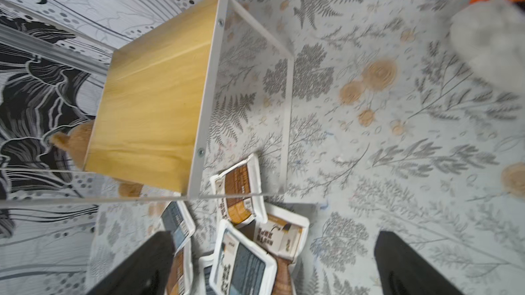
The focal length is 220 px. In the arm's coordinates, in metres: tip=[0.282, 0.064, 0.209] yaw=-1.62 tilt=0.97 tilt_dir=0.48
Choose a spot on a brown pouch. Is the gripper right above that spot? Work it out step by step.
Brown pouch: at (237, 189)
Where the gripper would land: (381, 216)
Gap right in the image ~ -0.193 m
Gap up in the image ~ 0.029 m
Image right, in the arm's axes = (cos(yaw), sin(yaw)) = (cos(-1.62), sin(-1.62)) = (-0.049, -0.999)
Image up, in the arm's axes = (-sin(yaw), cos(yaw)) = (0.999, -0.049)
Move = gap right * image right + gap up * image up = -0.193 * (-0.049, -0.999) + 0.029 * (0.999, -0.049) = (0.038, 0.191) m
Target = tip + move = (0.282, 0.064) + (0.038, 0.191) = (0.320, 0.255) m
Distance to move = sqrt(0.038**2 + 0.191**2) = 0.195 m
Lined up (within 0.02 m)? 0.195 >= 0.02, so no
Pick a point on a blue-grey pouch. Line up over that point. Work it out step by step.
Blue-grey pouch: at (244, 265)
Where the gripper would land: (381, 216)
Gap right in the image ~ -0.172 m
Gap up in the image ~ -0.064 m
Image right, in the arm's axes = (cos(yaw), sin(yaw)) = (cos(-1.62), sin(-1.62)) = (-0.049, -0.999)
Image up, in the arm's axes = (-sin(yaw), cos(yaw)) = (0.999, -0.049)
Move = gap right * image right + gap up * image up = -0.172 * (-0.049, -0.999) + (-0.064) * (0.999, -0.049) = (-0.056, 0.175) m
Target = tip + move = (0.282, 0.064) + (-0.056, 0.175) = (0.226, 0.239) m
Distance to move = sqrt((-0.056)**2 + 0.175**2) = 0.184 m
Already lined up (within 0.02 m)? 0.184 >= 0.02, so no
